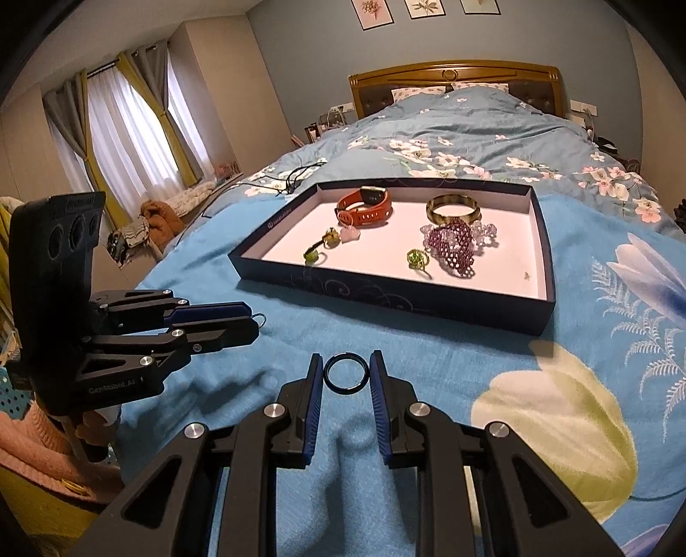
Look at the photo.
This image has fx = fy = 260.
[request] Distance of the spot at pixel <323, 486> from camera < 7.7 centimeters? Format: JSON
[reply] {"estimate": false}
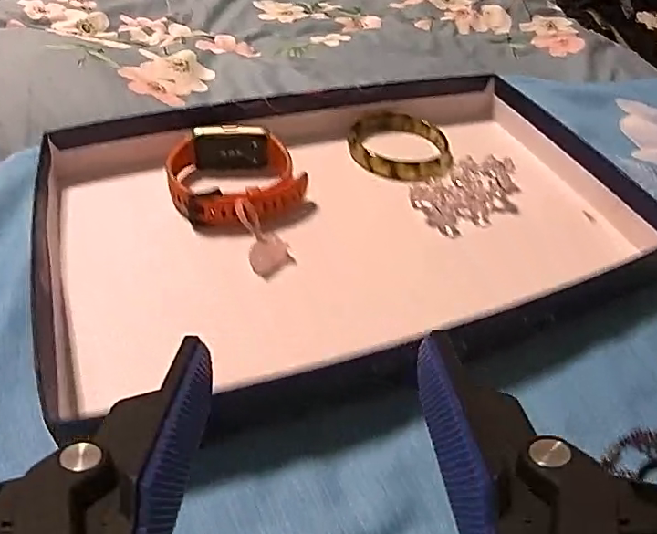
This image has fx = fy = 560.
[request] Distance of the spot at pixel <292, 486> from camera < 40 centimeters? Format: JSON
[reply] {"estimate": true}
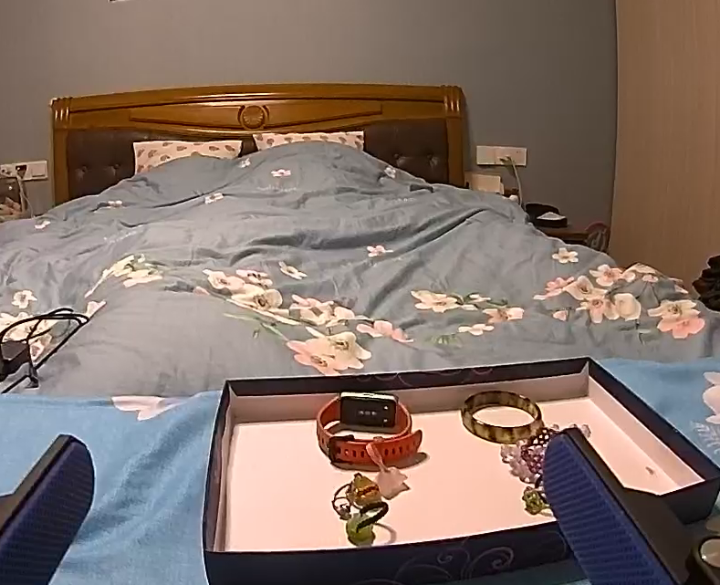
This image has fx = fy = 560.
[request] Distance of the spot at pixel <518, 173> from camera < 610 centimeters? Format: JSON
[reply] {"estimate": true}
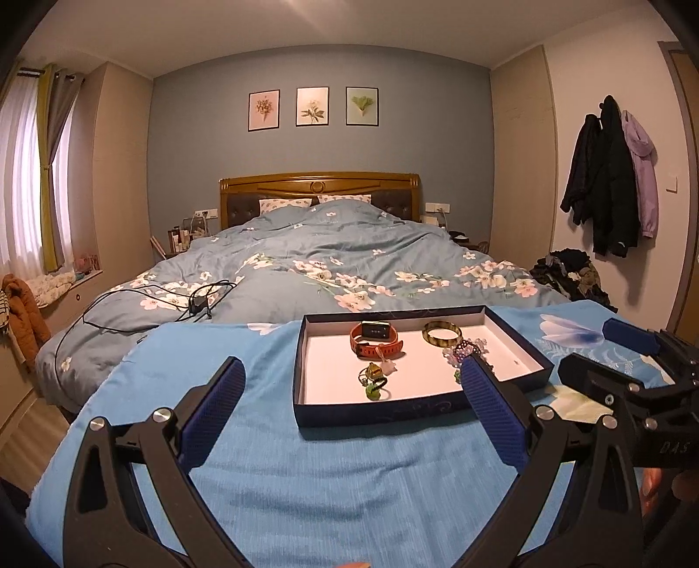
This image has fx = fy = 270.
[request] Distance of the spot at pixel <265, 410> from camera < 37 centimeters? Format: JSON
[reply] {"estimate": true}
